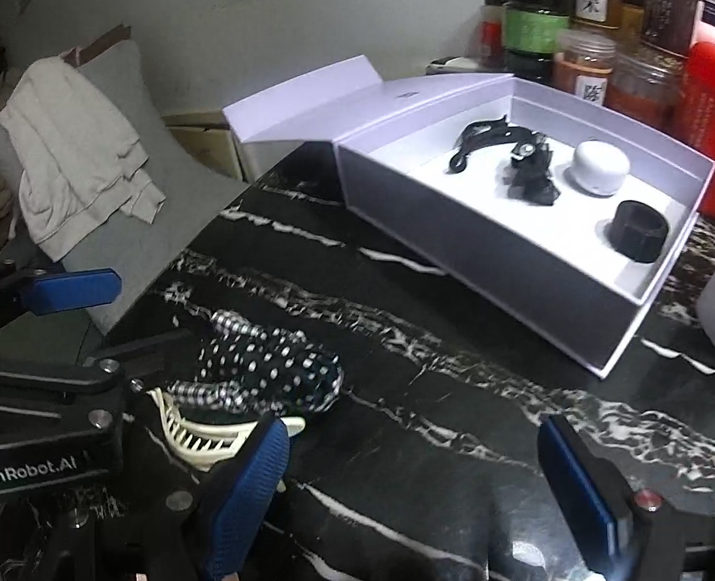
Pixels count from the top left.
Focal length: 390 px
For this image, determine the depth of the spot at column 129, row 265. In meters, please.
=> 0.753
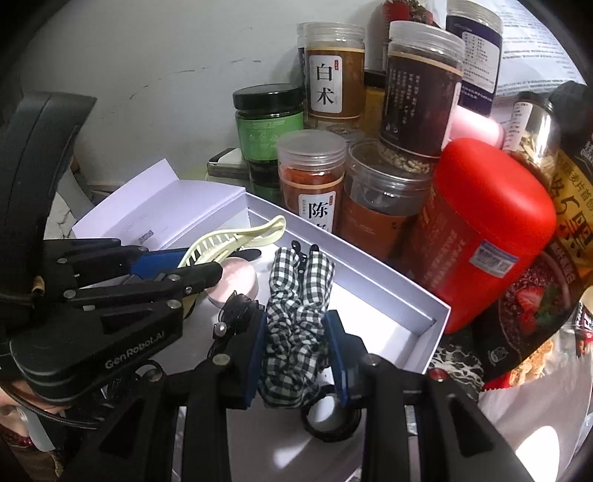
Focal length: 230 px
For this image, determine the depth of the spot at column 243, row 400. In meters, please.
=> 0.062
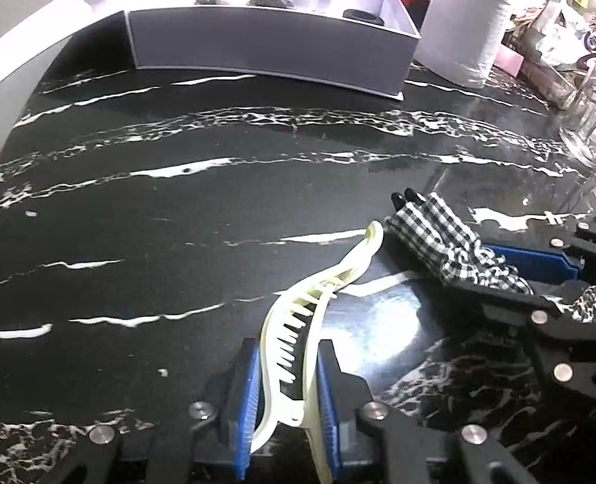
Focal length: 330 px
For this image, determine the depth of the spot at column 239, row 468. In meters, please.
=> 0.063
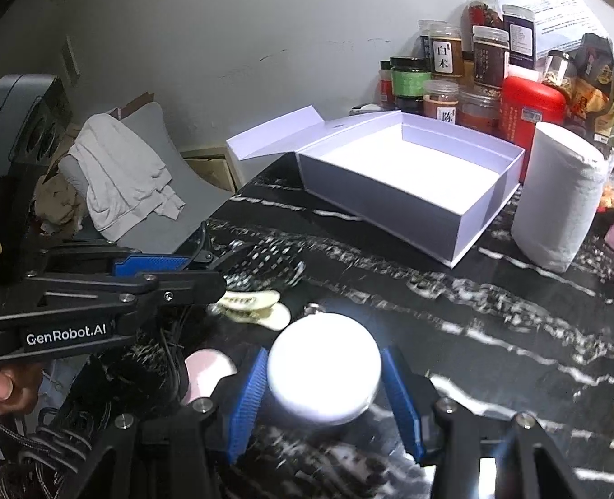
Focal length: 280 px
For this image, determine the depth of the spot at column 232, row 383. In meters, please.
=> 0.086
